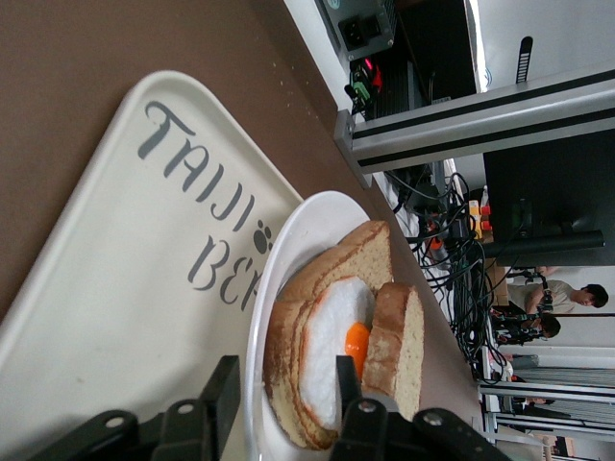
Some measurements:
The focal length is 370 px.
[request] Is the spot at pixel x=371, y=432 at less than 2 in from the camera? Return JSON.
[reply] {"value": false}
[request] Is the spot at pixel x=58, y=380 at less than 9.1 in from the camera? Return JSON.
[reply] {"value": true}
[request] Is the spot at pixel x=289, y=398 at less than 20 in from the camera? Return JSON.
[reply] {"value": true}
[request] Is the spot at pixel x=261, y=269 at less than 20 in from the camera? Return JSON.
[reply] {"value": true}
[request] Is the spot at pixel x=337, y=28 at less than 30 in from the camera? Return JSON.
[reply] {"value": true}
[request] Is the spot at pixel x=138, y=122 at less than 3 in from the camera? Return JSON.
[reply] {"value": false}
